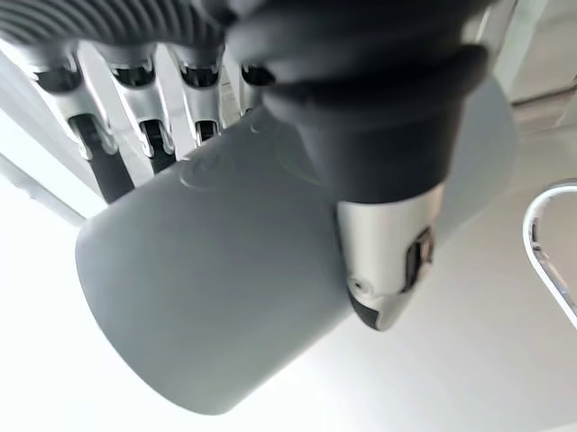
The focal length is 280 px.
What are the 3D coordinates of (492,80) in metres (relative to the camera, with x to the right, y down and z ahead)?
(0.067, -0.051, 0.095)

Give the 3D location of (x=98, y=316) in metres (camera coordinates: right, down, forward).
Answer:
(-0.057, 0.025, 0.082)

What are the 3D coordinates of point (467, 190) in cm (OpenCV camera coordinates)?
(6.0, -1.5, 9.9)

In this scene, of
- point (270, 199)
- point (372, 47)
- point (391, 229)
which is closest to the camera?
point (372, 47)

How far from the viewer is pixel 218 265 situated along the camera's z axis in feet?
0.293

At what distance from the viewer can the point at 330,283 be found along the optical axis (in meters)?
0.092

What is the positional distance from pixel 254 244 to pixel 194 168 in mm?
31

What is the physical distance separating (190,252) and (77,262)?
0.033 metres

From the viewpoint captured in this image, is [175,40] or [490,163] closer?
[175,40]

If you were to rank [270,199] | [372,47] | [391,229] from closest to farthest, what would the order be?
[372,47]
[391,229]
[270,199]

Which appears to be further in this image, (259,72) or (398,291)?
(259,72)

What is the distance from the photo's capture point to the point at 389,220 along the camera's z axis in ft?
0.215

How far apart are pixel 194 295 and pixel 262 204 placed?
36 mm

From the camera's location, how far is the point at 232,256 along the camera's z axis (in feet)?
0.294

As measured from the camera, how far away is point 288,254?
0.290ft

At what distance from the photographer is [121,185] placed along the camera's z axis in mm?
127

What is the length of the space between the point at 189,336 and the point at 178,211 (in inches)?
1.53

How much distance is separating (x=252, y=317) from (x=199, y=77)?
119 millimetres

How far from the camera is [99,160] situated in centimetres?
12.1

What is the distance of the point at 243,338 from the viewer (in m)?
0.090

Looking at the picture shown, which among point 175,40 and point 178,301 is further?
point 178,301

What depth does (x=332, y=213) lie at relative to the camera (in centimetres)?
9.0

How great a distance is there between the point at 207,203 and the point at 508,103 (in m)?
0.108
